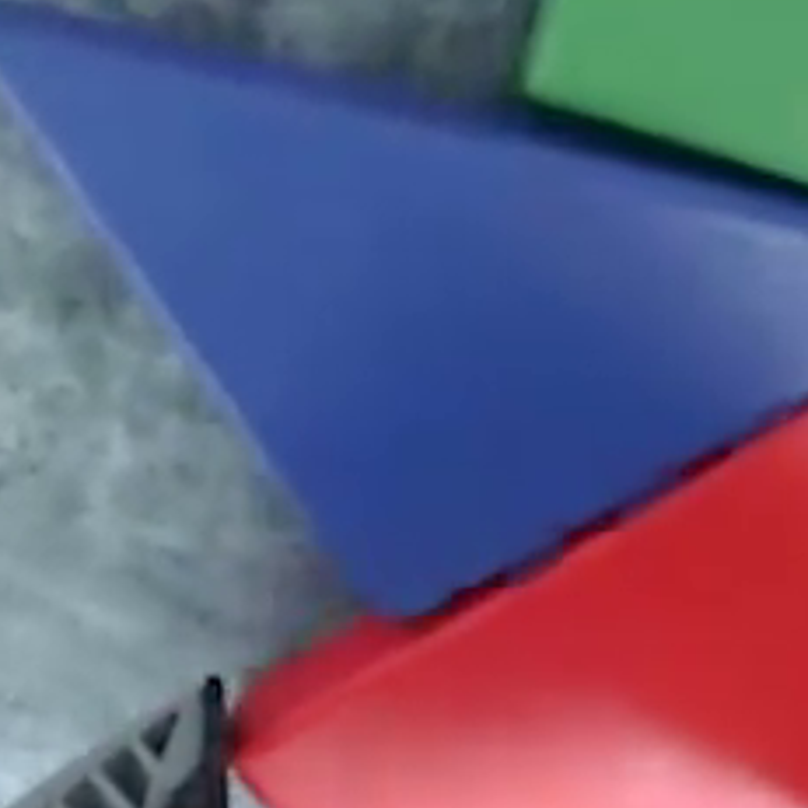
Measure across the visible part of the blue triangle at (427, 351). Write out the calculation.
True size ~ 3.4 cm
Opposite edges: (357, 594), (498, 110)
Size in the image = sqrt((498 - 357)**2 + (594 - 110)**2) = 504 px
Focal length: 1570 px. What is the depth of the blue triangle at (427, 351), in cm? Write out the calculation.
Distance = focal length * true size / size in the image = 1570 * 3.4 / 504 = 10.6 cm
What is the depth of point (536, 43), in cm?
9.3
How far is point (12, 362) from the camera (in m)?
0.112
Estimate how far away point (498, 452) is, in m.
0.104
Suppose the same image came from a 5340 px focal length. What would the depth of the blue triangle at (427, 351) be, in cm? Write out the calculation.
Distance = focal length * true size / size in the image = 5340 * 3.4 / 504 = 36.0 cm
